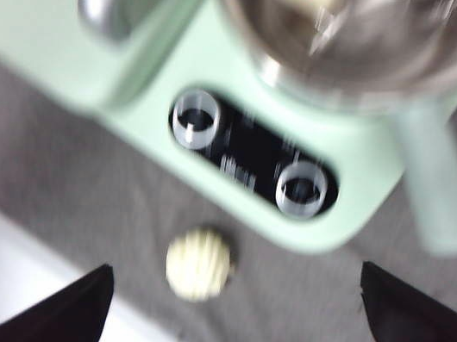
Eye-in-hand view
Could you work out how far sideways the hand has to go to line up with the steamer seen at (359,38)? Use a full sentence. The horizontal offset in the image from the tool tip to the steamer seen at (359,38) is 0.068 m right.
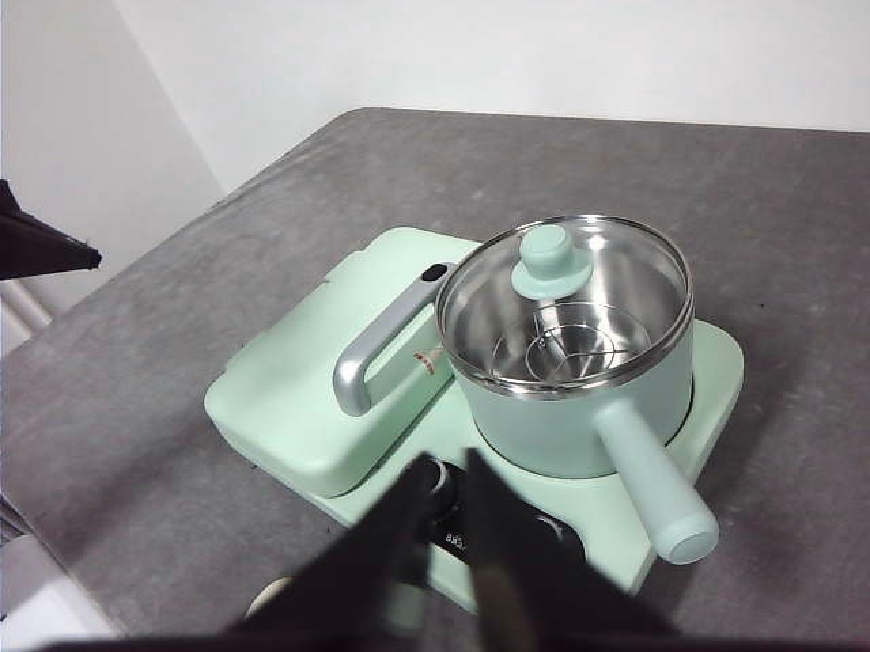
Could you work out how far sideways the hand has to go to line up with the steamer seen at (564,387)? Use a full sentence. The horizontal offset in the image from the tool tip to the steamer seen at (564,387) is 0.064 m right.
